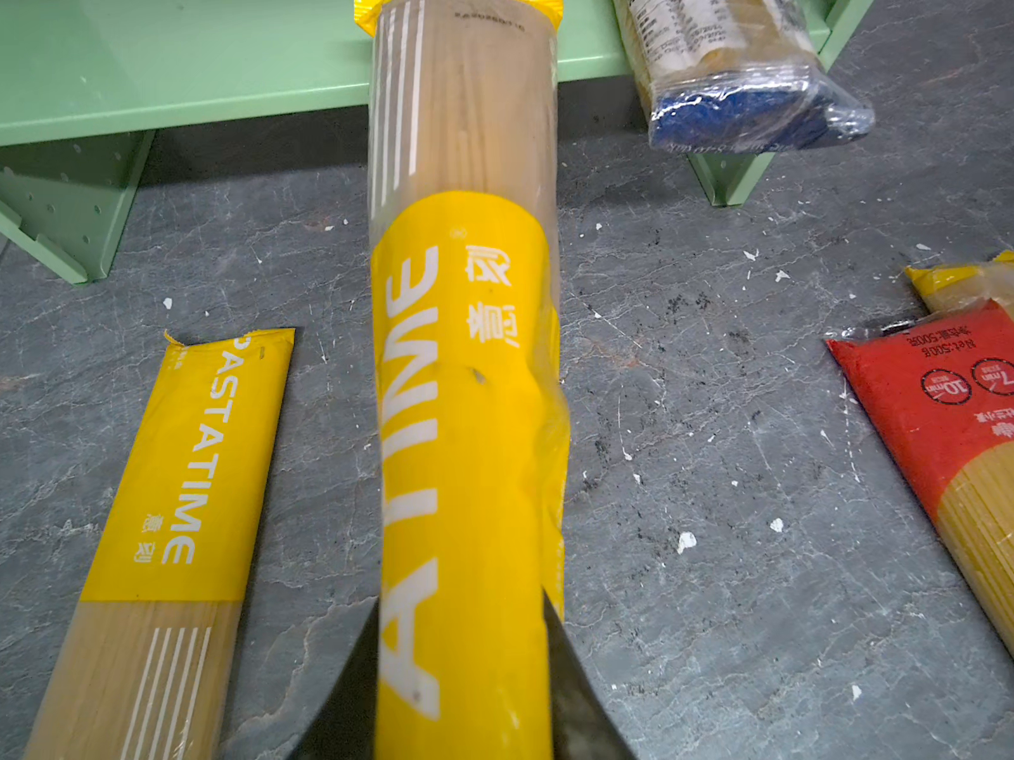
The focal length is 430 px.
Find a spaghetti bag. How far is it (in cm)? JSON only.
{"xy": [137, 687], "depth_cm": 19.2}
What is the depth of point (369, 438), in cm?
26.5
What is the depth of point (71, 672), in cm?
19.6
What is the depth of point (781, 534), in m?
0.233
